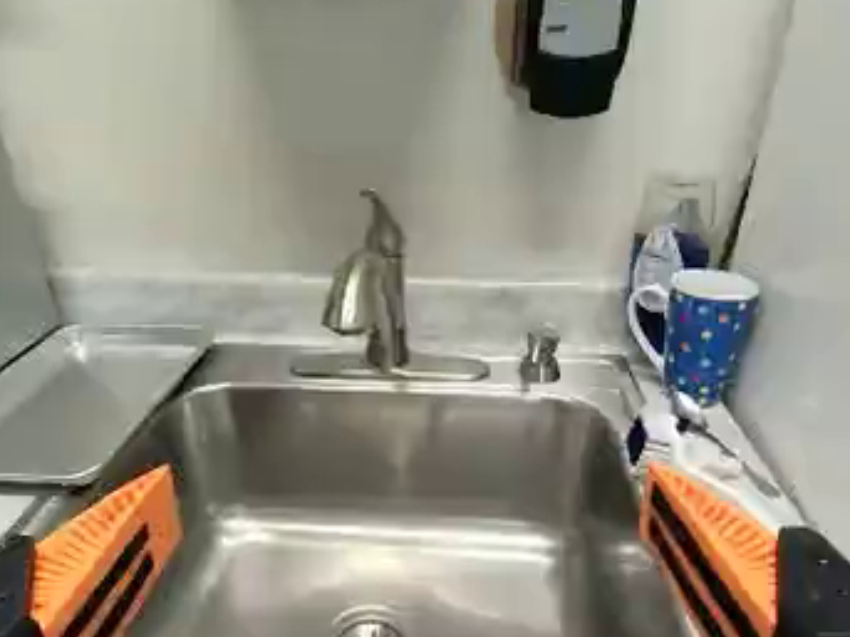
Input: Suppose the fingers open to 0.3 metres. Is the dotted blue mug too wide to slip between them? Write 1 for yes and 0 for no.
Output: 0
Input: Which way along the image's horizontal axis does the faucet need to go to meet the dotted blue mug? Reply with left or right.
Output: right
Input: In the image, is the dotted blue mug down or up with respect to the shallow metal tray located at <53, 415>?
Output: up
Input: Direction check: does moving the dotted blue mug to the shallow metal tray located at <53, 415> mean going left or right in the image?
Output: left
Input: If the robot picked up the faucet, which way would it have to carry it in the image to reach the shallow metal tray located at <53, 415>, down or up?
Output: down
